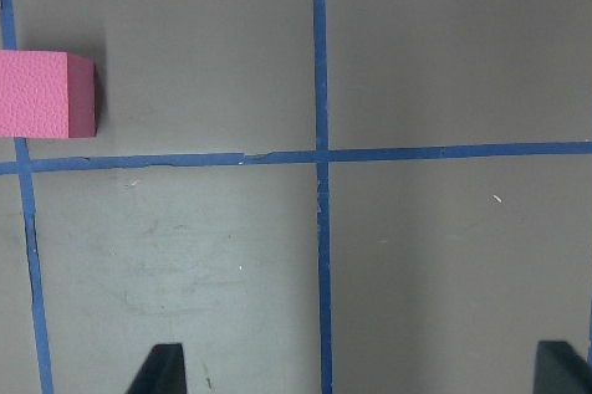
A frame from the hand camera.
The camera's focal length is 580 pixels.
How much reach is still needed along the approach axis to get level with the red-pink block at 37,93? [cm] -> 25.5 centimetres.
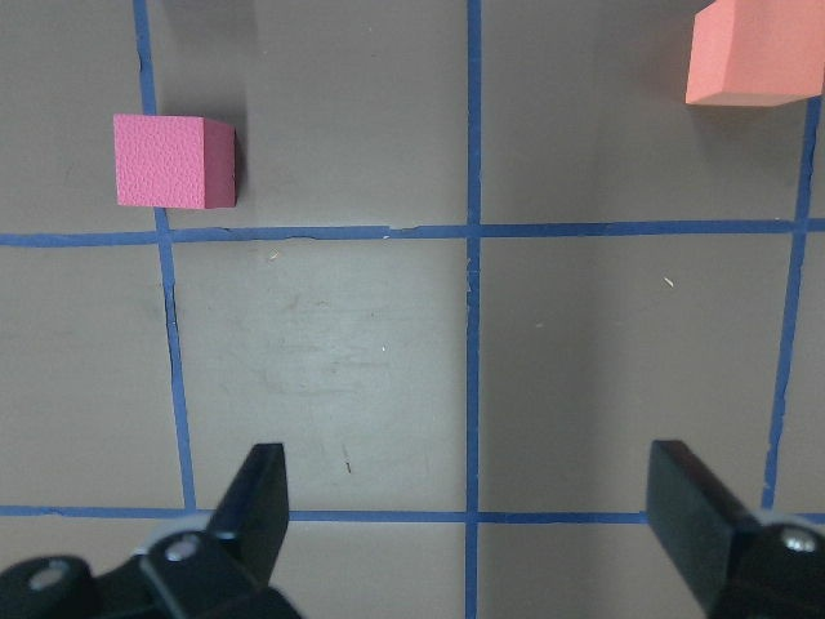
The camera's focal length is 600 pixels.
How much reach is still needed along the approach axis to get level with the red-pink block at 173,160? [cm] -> 25.5 centimetres.
